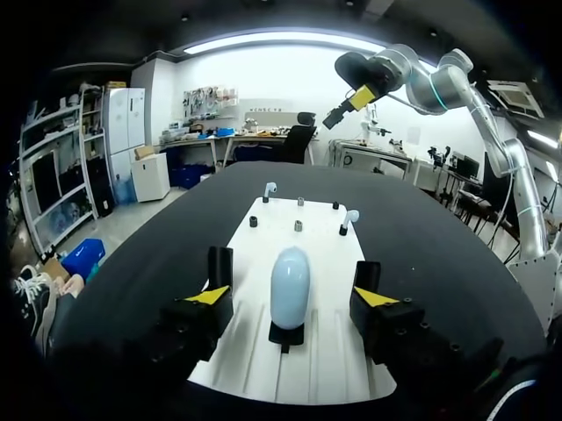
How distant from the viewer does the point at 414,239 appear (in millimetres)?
258

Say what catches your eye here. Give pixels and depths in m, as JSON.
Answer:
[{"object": "case", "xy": [290, 286], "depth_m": 0.099}]

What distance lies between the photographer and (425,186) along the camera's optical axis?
2.985 m

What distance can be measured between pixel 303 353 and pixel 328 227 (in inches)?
7.03

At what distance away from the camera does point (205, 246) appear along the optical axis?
21.2 centimetres

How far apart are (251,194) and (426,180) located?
12.464ft

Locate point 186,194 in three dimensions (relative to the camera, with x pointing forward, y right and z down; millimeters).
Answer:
(362, -239, -59)

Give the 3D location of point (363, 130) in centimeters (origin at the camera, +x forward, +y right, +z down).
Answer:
(249.3, 107.6, -140.8)

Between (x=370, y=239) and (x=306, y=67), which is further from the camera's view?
(x=306, y=67)

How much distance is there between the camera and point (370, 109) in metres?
2.262

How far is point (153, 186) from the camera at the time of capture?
76.63 inches

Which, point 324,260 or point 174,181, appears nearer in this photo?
point 324,260

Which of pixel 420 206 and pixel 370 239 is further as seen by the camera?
pixel 420 206

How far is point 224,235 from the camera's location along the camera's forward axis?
0.780 feet

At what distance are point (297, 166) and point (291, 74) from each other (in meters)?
2.753

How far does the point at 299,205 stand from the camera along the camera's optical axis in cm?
31.3

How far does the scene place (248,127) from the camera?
2.713 m

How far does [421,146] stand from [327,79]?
198.2 cm
